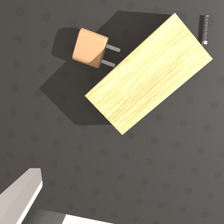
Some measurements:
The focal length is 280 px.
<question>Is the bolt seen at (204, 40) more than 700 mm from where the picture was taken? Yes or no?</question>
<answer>no</answer>
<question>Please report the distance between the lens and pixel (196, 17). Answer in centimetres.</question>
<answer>roughly 31.9 cm</answer>
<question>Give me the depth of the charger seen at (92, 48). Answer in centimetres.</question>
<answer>roughly 32.8 cm</answer>
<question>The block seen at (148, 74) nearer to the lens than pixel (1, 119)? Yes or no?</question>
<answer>yes</answer>
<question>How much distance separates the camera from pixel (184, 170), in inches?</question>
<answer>roughly 14.8 in</answer>
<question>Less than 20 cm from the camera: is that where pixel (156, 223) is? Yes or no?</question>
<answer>no</answer>
